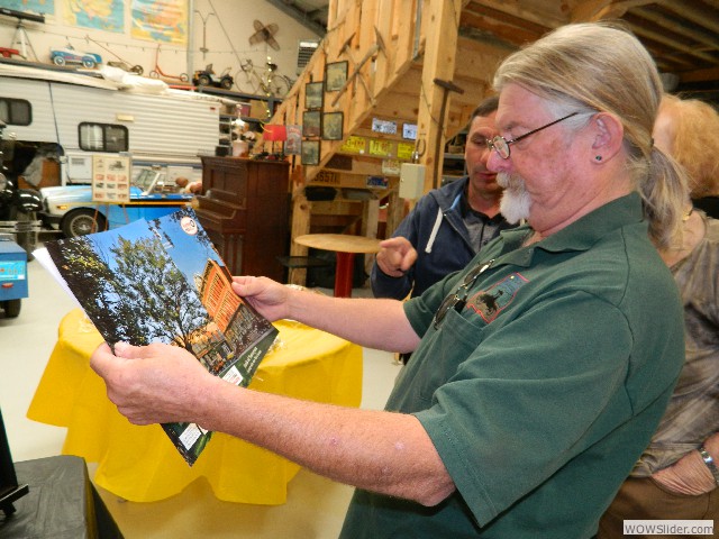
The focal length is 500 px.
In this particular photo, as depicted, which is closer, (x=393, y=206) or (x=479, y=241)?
(x=479, y=241)

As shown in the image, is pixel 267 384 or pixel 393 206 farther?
pixel 393 206

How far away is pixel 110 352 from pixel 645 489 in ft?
4.67

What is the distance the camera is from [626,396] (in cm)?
77

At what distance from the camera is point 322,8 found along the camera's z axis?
534 inches

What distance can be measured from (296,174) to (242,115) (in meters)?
7.33

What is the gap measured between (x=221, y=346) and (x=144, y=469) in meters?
1.47

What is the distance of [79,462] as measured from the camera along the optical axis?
1550mm

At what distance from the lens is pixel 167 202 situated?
25.5ft

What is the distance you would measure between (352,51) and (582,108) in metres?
4.41

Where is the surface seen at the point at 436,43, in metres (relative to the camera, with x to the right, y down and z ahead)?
(0.55, -1.63, 3.60)

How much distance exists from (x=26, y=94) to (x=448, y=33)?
7.59 metres

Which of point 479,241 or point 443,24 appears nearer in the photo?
point 479,241

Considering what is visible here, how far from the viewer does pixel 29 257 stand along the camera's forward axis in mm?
6770

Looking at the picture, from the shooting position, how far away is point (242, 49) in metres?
13.4

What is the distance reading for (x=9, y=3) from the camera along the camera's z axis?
34.0 ft

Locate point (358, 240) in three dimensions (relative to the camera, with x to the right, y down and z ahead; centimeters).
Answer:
(-1, -30, 529)

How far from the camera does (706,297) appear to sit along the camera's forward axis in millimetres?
1337

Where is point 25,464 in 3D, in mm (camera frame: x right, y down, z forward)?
(-1000, 583, 1495)

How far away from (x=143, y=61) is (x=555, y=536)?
13.7 meters

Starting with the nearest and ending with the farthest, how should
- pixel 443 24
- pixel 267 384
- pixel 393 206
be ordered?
pixel 267 384
pixel 443 24
pixel 393 206

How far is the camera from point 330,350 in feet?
7.87

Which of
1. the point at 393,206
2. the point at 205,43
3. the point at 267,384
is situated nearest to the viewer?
the point at 267,384
